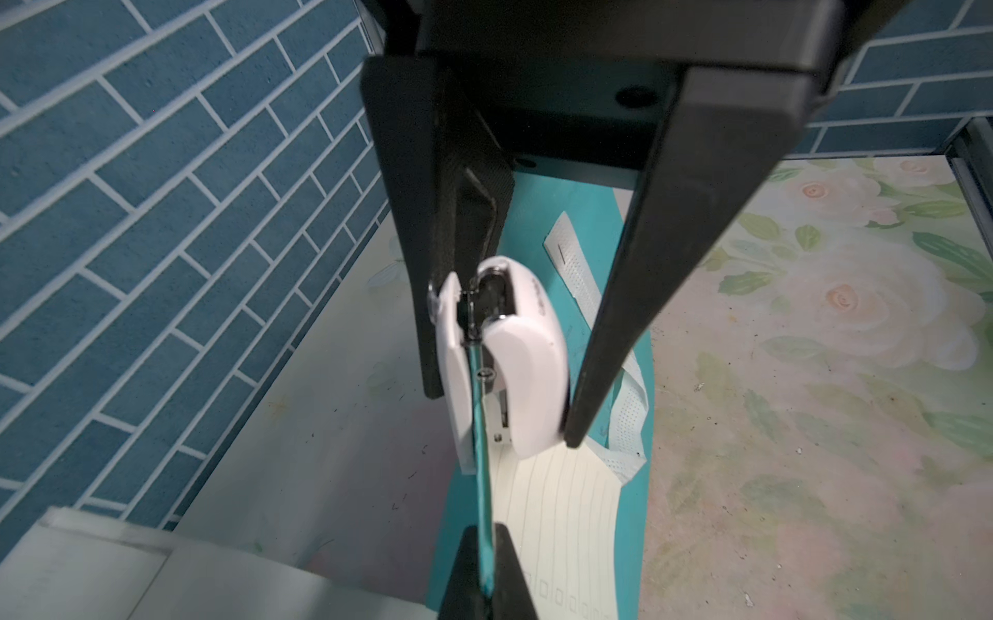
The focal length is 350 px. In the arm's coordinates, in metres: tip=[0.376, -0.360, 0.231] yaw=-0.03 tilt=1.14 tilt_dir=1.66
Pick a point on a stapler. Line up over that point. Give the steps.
Stapler: at (529, 365)
Spot straight below the gripper: (558, 585)
Gap right in the picture ~ 0.019 m, after correcting for the viewing angle (in raw pixels, the point is left of the landing spot)
Gap up in the picture ~ 0.030 m
Picture right, in the arm's axes = (cos(yaw), sin(yaw)) = (cos(-0.03), sin(-0.03)) = (1.000, -0.030)
Picture up, in the arm's axes = (-sin(yaw), cos(yaw)) = (0.030, 1.000)
Move = gap right * picture right + gap up * picture up = 0.019 * (1.000, -0.030) + 0.030 * (0.030, 1.000) = (0.020, 0.029) m
Goal = tip + move = (0.376, -0.360) + (0.020, 0.029) = (0.396, -0.331) m
Distance to move = sqrt(0.020**2 + 0.029**2) = 0.035 m
Lined up to begin with (within 0.02 m)? 0.035 >= 0.02, so no
